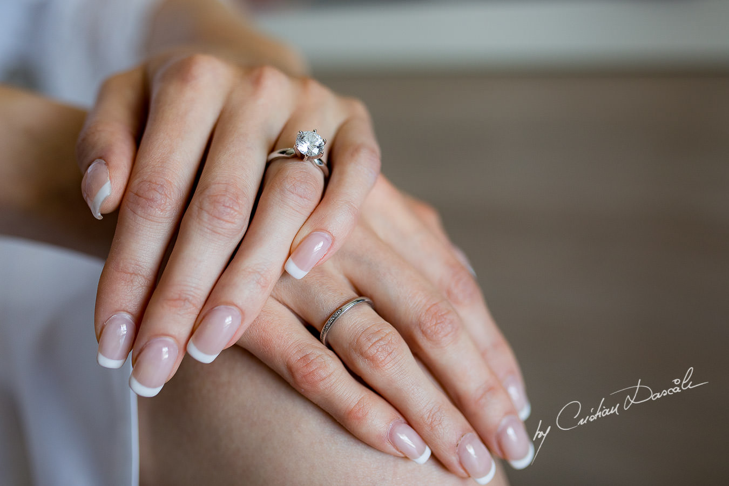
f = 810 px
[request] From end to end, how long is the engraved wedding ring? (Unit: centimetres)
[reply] approximately 1.7 centimetres
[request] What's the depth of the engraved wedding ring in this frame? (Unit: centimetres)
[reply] approximately 23.2 centimetres
